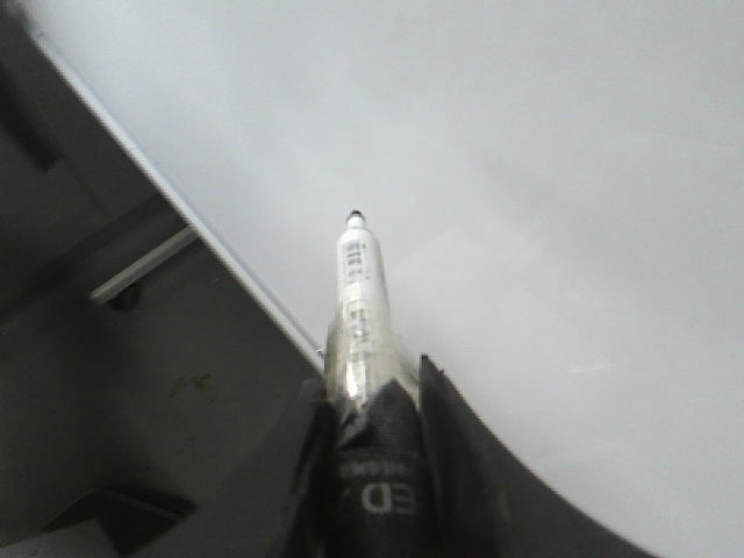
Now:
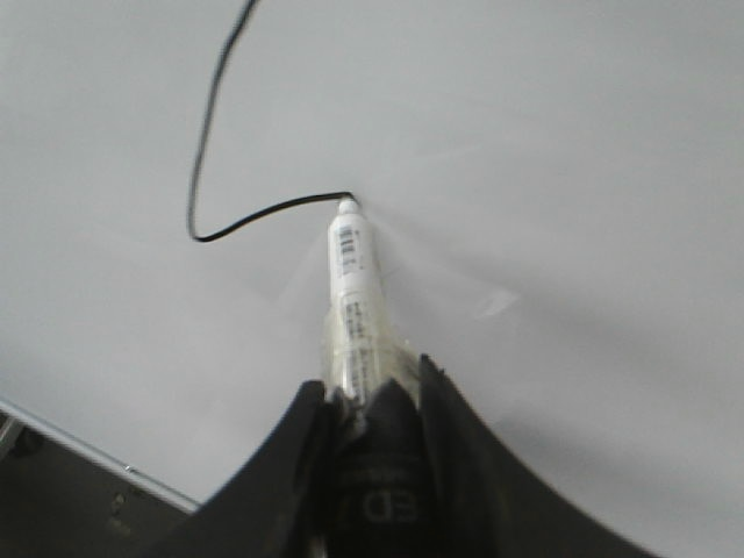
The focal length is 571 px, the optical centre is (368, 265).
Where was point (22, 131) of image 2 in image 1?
[436, 46]
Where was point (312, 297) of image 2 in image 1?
[639, 274]
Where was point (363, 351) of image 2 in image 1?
moved
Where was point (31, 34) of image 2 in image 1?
out of view
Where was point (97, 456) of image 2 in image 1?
[293, 331]
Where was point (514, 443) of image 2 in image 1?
out of view
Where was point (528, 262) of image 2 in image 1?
out of view
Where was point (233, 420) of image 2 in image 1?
[464, 349]
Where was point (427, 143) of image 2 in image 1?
out of view
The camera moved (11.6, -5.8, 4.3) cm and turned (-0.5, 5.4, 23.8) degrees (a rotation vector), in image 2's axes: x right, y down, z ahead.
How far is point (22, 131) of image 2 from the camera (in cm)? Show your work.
In image 1: (436, 46)
Lens distortion: small
Corrected for the turn = (436, 46) rotated by (0.5, -5.4, -23.8) degrees = (288, 42)
Disparity in x = 288 - 22 = 266 px
Pixels from centre = 288 - 368 = -80 px
Depth = (focal length * move right - pixels from centre * move ahead) / disparity = (571 * 11.6 - (-80) * 4.3) / 266 = (6623.6 - (-344)) / 266 = 6967.6 / 266 = 26.2 cm
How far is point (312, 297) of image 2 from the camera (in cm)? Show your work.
In image 1: (639, 274)
Lens distortion: small
Corrected for the turn = (639, 274) rotated by (0.5, -5.4, -23.8) degrees = (558, 174)
Disparity in x = 558 - 312 = 246 px
Pixels from centre = 558 - 368 = 190 px
Depth = (focal length * move right - pixels from centre * move ahead) / disparity = (571 * 11.6 - 190 * 4.3) / 246 = (6623.6 - 817) / 246 = 5806.6 / 246 = 23.6 cm
